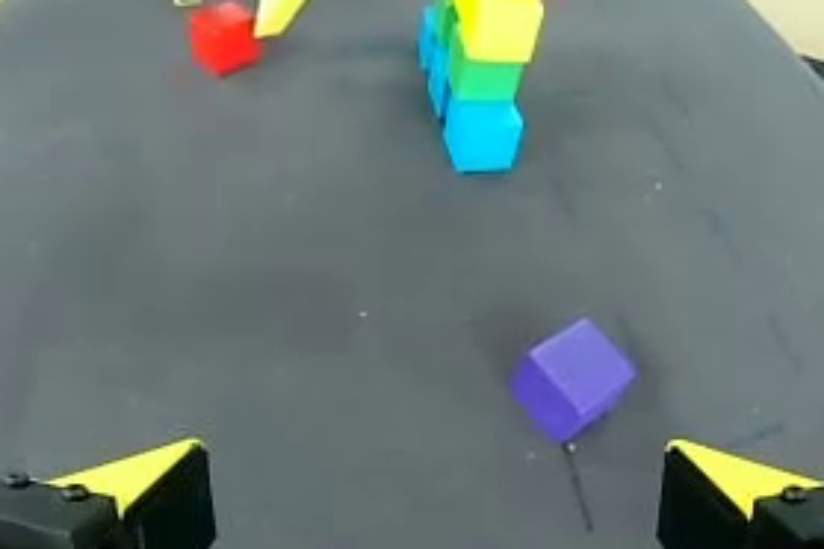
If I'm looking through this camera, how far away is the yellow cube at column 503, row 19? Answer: 0.268 metres.
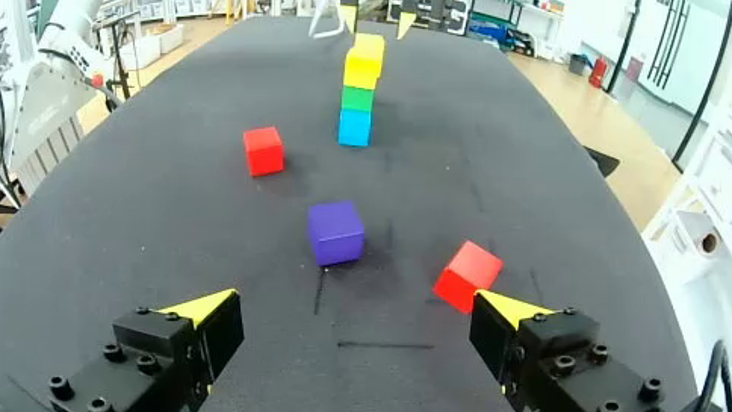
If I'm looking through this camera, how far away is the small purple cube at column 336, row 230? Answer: 0.197 metres.
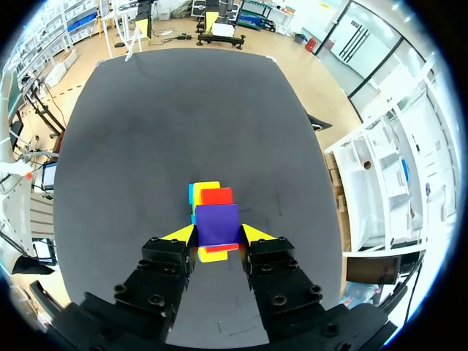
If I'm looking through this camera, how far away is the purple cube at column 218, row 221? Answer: 0.115 metres.
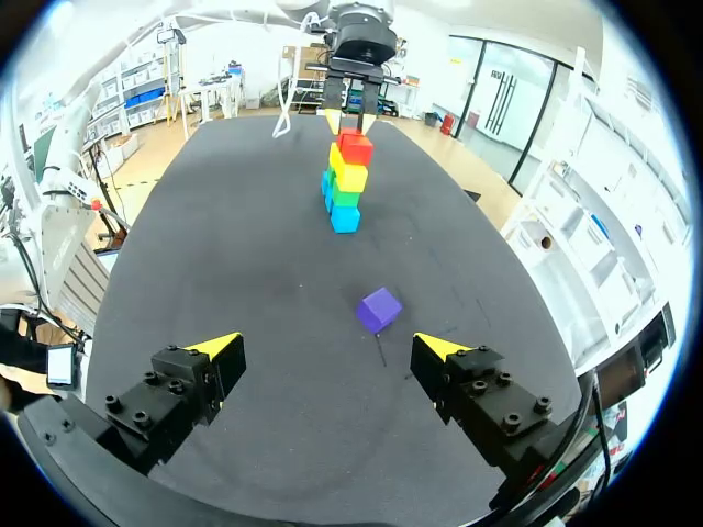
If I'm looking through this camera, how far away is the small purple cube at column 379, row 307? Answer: 0.212 metres.
